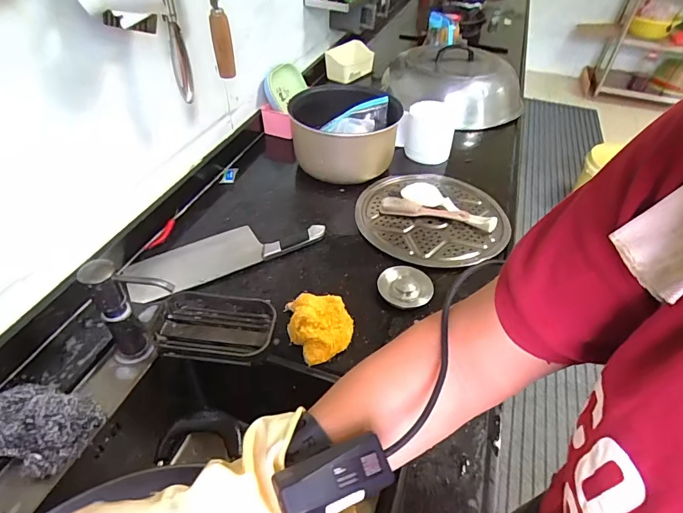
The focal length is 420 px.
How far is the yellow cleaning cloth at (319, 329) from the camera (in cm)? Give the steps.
Edges: (312, 293), (312, 366)
True size parallel to the image plane: about 9.9 cm
Size in the image = 366 - 293 = 73 px
Distance from the camera = focal length * true size / size in the image = 420 * 9.9 / 73 = 57.0 cm
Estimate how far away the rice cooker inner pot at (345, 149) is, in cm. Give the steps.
Edges: (288, 112), (403, 112)
True size parallel to the image plane: about 24.8 cm
Size in the image = 403 - 288 = 115 px
Distance from the camera = focal length * true size / size in the image = 420 * 24.8 / 115 = 90.6 cm
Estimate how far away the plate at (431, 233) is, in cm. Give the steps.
Edges: (355, 220), (509, 221)
True size parallel to the image plane: about 29.4 cm
Size in the image = sqrt((509 - 355)^2 + (221 - 220)^2) = 154 px
Distance from the camera = focal length * true size / size in the image = 420 * 29.4 / 154 = 80.2 cm
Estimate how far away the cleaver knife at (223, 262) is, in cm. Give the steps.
Edges: (128, 293), (323, 225)
True size parallel to the image plane: about 34.5 cm
Size in the image = sqrt((323 - 128)^2 + (293 - 225)^2) = 207 px
Distance from the camera = focal length * true size / size in the image = 420 * 34.5 / 207 = 70.0 cm
